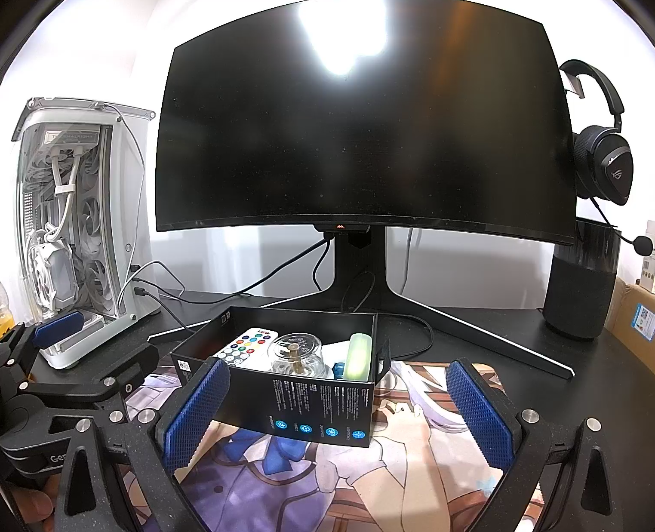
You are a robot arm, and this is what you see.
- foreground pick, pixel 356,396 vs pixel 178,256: Pixel 356,396
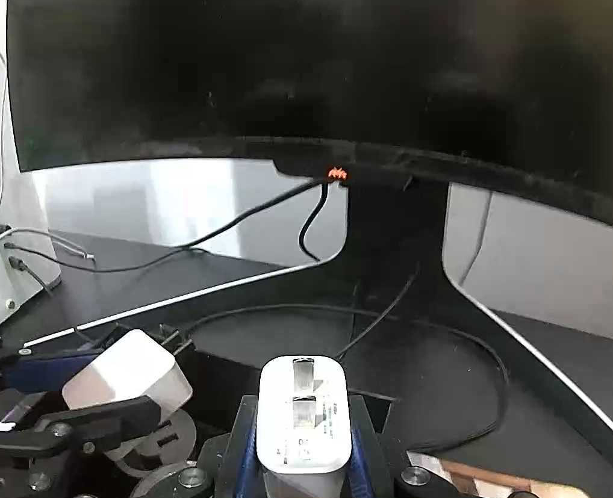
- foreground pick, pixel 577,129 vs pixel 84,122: Pixel 577,129
